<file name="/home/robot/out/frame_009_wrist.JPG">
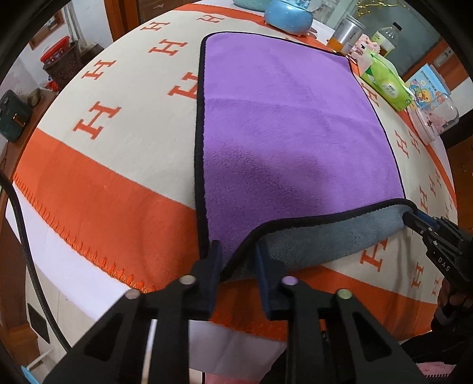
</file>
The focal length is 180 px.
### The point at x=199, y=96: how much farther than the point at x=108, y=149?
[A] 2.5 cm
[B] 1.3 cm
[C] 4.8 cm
[A]

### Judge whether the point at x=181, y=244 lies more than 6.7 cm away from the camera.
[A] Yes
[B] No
[A]

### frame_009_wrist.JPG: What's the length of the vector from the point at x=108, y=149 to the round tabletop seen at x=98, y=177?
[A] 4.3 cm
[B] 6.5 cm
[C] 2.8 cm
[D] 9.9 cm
[C]

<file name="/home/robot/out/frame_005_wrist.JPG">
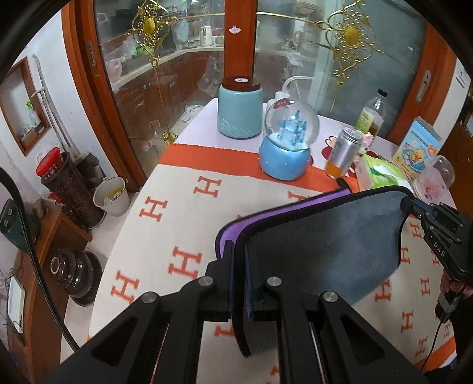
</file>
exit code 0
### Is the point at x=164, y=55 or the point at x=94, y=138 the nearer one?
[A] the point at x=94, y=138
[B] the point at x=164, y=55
[B]

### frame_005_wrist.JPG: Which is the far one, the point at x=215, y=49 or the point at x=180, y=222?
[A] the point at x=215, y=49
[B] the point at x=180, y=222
[A]

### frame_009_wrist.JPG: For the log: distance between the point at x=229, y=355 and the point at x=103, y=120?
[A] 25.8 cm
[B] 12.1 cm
[A]

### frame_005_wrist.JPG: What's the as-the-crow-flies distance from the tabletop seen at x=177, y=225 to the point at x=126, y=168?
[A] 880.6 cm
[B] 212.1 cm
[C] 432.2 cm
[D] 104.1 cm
[D]

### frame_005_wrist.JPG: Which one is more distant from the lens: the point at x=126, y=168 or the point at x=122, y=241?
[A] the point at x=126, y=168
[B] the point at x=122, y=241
[A]

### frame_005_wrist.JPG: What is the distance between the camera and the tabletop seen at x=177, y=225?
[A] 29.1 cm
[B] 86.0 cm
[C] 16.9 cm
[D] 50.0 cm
[A]

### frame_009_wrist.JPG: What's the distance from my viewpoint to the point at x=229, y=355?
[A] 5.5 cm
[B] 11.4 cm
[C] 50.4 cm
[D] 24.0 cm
[B]

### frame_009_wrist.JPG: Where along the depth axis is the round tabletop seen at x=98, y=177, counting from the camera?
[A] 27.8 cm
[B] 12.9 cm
[B]

